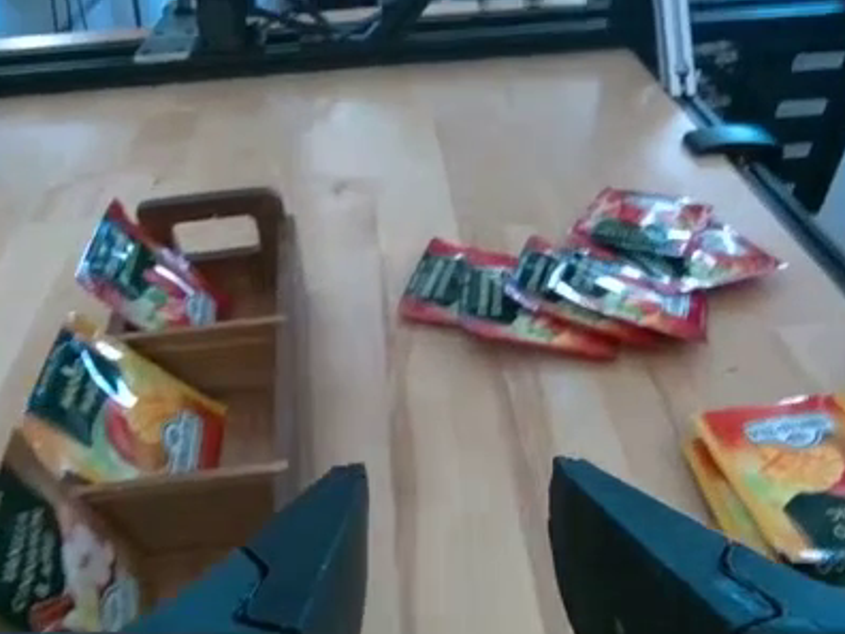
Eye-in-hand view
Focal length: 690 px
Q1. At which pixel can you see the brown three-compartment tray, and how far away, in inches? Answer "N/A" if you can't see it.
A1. (250, 368), 11.5 inches

